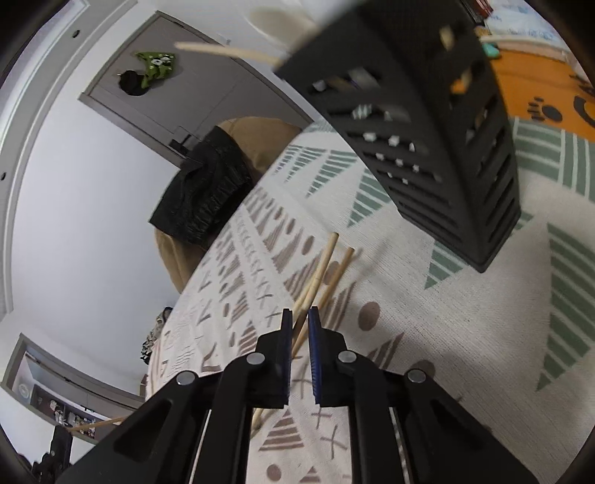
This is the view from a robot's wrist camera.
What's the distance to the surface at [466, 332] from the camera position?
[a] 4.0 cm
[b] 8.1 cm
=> b
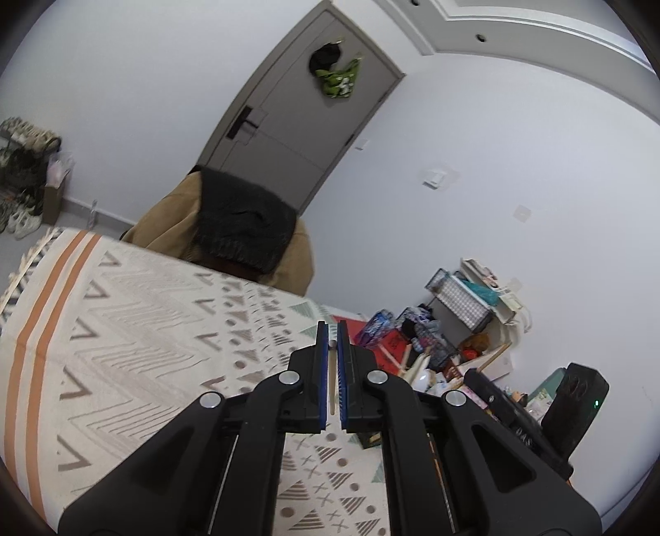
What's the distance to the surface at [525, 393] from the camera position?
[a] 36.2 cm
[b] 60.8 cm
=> b
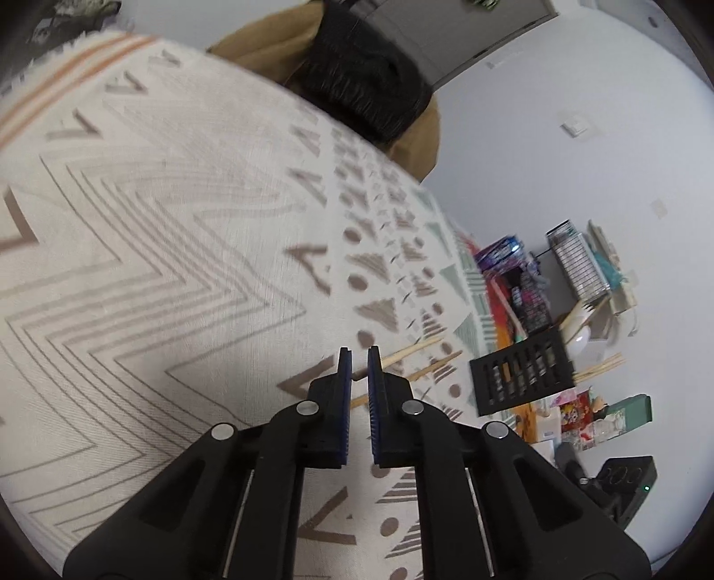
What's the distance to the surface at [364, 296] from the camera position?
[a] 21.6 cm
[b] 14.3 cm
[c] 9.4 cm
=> a
